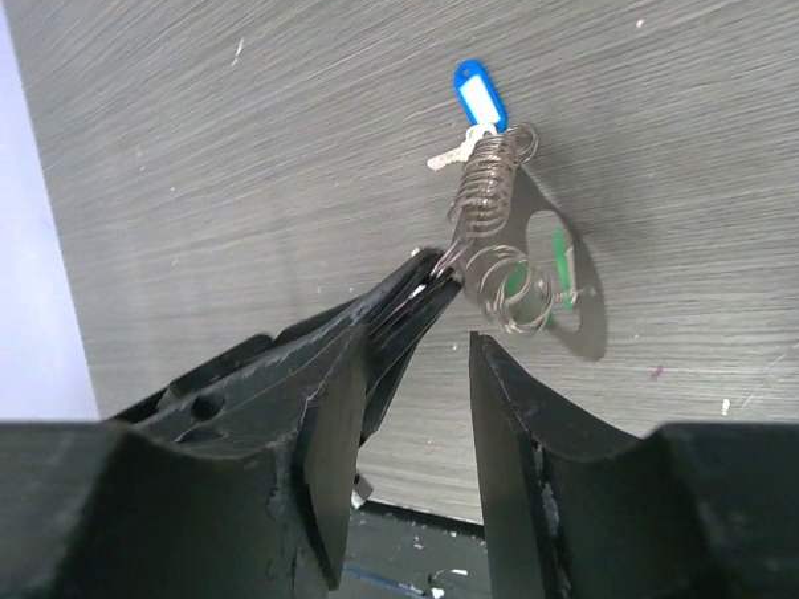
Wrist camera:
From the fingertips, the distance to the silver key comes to 20cm.
